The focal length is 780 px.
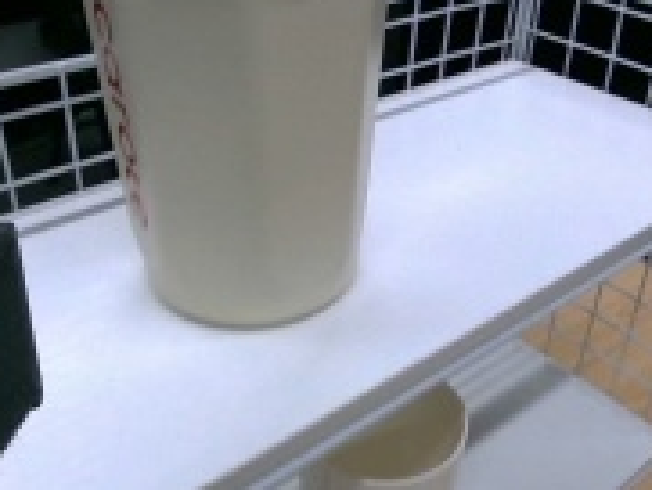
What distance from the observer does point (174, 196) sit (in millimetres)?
212

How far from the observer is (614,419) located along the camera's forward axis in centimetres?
46.2

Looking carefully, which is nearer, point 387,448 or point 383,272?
point 383,272

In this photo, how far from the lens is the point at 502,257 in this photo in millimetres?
266

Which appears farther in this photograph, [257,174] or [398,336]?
[398,336]

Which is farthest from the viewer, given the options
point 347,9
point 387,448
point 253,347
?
point 387,448

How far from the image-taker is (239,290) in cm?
22.4

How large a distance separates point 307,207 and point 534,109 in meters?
0.199

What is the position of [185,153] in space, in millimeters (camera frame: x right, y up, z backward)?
(-35, 23, -202)

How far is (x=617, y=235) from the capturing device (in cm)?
27.9

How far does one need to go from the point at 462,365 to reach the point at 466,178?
0.100 meters

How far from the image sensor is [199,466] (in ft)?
0.624

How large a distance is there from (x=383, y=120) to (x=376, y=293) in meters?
0.132

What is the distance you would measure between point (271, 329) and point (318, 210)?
41mm

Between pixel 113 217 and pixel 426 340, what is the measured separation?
12.8 cm

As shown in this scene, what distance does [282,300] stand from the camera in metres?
0.229

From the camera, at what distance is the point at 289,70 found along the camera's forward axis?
0.189m

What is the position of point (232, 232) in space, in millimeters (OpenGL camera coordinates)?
(-25, 3, -213)

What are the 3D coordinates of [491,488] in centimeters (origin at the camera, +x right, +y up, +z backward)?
(9.0, -13.2, -41.7)

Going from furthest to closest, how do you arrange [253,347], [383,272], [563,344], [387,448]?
[563,344] > [387,448] > [383,272] > [253,347]

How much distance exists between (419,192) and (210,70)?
0.444 ft

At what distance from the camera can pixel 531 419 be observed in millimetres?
461

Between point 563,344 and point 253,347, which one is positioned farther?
point 563,344
